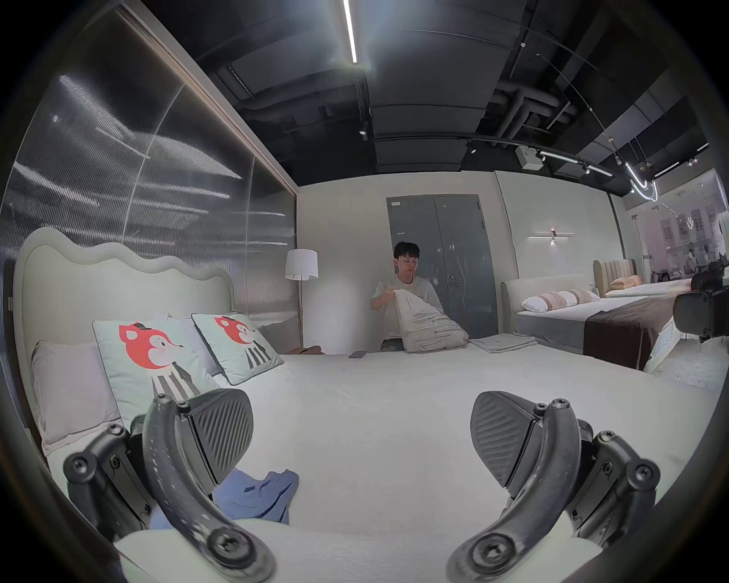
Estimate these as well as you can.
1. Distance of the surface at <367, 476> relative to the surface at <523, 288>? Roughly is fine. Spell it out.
three hundred ten centimetres
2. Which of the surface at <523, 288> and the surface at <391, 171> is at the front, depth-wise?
the surface at <523, 288>
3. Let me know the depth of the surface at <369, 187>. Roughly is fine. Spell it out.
two hundred ninety-seven centimetres
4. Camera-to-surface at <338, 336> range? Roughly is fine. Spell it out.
two hundred eighty-one centimetres
